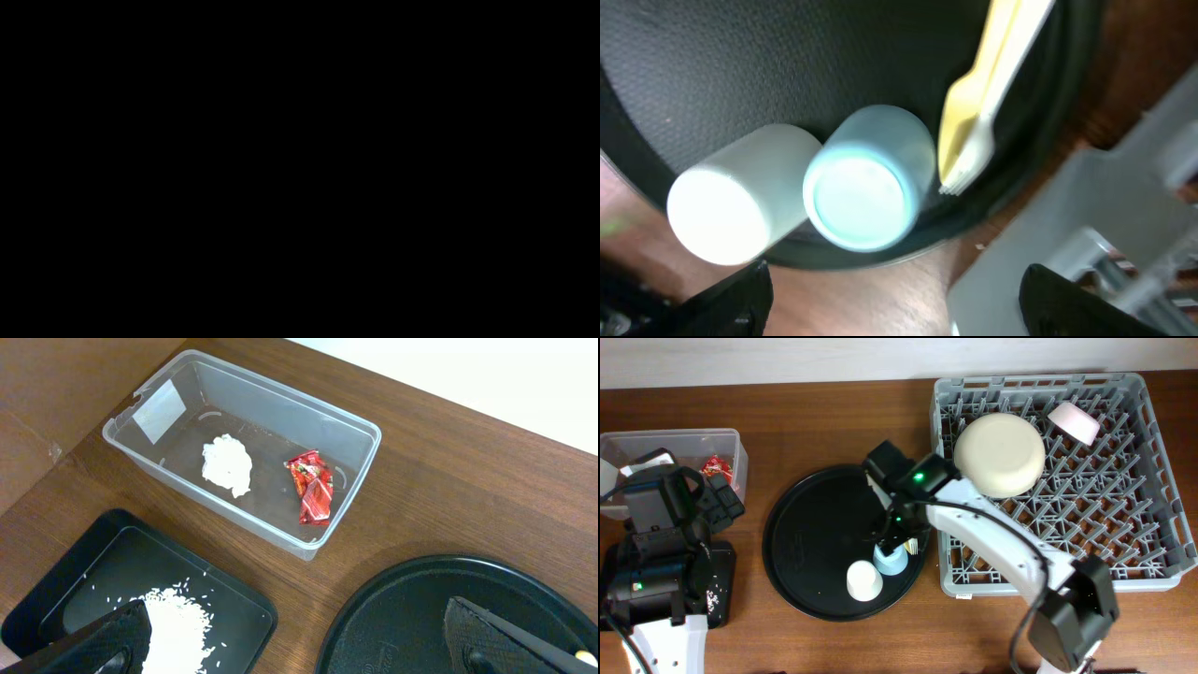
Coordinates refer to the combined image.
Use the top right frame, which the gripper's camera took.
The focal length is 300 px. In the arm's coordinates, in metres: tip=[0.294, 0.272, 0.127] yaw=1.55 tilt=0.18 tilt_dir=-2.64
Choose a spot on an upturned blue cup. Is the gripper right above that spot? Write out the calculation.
Upturned blue cup: at (869, 177)
Spot straight below the gripper: (906, 213)
Gap right in the image: about -0.016 m
Gap up in the image: about 0.017 m
Image right, in the arm's axes = (cos(yaw), sin(yaw)) = (cos(1.55), sin(1.55)) = (0.021, 1.000)
Image up, in the arm's axes = (-sin(yaw), cos(yaw)) = (-1.000, 0.021)
Move = gap right * image right + gap up * image up = -0.016 * (0.021, 1.000) + 0.017 * (-1.000, 0.021) = (-0.017, -0.016) m
New position = tip + move = (0.294, 0.272) + (-0.017, -0.016) = (0.277, 0.256) m
Length of the move = sqrt((-0.017)^2 + (-0.016)^2) = 0.023 m
Lined up (within 0.02 m)? 0.023 >= 0.02, so no
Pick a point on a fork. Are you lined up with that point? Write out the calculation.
Fork: at (975, 121)
Spot straight below the gripper: (906, 213)
Gap right in the image: about 0.040 m
Gap up in the image: about 0.034 m
Image right, in the arm's axes = (cos(yaw), sin(yaw)) = (cos(1.55), sin(1.55)) = (0.021, 1.000)
Image up, in the arm's axes = (-sin(yaw), cos(yaw)) = (-1.000, 0.021)
Move = gap right * image right + gap up * image up = 0.040 * (0.021, 1.000) + 0.034 * (-1.000, 0.021) = (-0.033, 0.041) m
New position = tip + move = (0.294, 0.272) + (-0.033, 0.041) = (0.261, 0.313) m
Length of the move = sqrt((-0.033)^2 + 0.041^2) = 0.053 m
Lined up (within 0.02 m)? 0.053 >= 0.02, so no
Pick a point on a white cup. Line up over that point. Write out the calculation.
White cup: at (740, 202)
Spot straight below the gripper: (906, 213)
Gap right in the image: about -0.082 m
Gap up in the image: about 0.001 m
Image right, in the arm's axes = (cos(yaw), sin(yaw)) = (cos(1.55), sin(1.55)) = (0.021, 1.000)
Image up, in the arm's axes = (-sin(yaw), cos(yaw)) = (-1.000, 0.021)
Move = gap right * image right + gap up * image up = -0.082 * (0.021, 1.000) + 0.001 * (-1.000, 0.021) = (-0.003, -0.082) m
New position = tip + move = (0.294, 0.272) + (-0.003, -0.082) = (0.291, 0.190) m
Length of the move = sqrt((-0.003)^2 + (-0.082)^2) = 0.082 m
Lined up before moving (within 0.02 m)? 0.082 >= 0.02, so no
